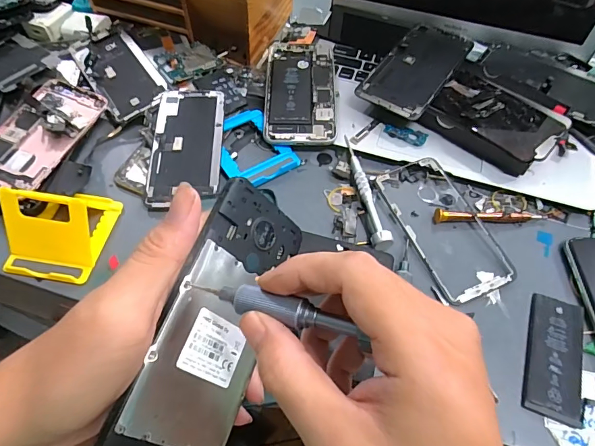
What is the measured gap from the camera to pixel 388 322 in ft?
0.514

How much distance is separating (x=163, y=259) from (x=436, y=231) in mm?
264

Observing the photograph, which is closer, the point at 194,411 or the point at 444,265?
the point at 194,411

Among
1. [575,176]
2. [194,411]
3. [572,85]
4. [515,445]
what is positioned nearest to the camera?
[194,411]

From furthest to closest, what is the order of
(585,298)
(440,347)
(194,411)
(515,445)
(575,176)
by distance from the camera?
(575,176)
(585,298)
(515,445)
(194,411)
(440,347)

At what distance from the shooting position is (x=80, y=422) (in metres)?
0.181

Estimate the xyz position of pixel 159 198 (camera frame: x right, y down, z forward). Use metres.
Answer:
(-0.126, -0.022, 0.373)

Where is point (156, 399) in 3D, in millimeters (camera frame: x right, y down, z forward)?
(-72, 91, 209)

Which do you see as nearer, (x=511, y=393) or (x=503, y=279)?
(x=511, y=393)

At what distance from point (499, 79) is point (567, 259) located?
21.3 cm

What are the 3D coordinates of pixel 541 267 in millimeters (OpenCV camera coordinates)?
(210, 38, 353)

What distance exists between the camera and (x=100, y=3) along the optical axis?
1.611 ft

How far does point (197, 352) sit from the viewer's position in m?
0.229

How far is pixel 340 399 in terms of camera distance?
164 millimetres

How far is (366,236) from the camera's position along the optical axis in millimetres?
362

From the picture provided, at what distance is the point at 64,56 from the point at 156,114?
0.146 m

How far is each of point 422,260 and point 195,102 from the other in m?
0.274

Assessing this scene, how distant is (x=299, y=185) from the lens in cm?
39.3

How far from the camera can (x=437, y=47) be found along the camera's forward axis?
1.532 ft

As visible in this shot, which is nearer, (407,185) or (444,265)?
(444,265)

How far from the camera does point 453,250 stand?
36.3 cm

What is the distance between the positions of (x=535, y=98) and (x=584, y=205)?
0.122 metres

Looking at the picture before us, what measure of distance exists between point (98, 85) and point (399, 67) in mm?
326
